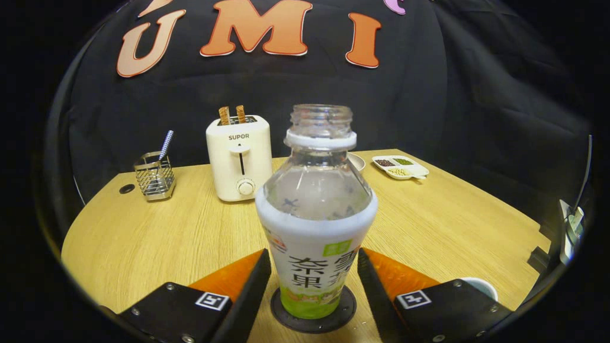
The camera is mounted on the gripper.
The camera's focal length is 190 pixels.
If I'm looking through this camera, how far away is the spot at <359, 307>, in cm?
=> 16.8
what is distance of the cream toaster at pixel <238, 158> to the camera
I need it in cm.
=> 33.1
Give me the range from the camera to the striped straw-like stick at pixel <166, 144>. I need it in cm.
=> 36.6
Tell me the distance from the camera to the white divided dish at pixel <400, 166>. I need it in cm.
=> 55.6
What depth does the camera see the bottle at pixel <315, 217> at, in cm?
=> 8.5
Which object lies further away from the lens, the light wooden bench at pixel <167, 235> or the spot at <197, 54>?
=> spot at <197, 54>
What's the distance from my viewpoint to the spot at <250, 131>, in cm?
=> 32.1
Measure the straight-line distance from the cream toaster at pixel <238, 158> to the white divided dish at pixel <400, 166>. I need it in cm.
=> 47.2
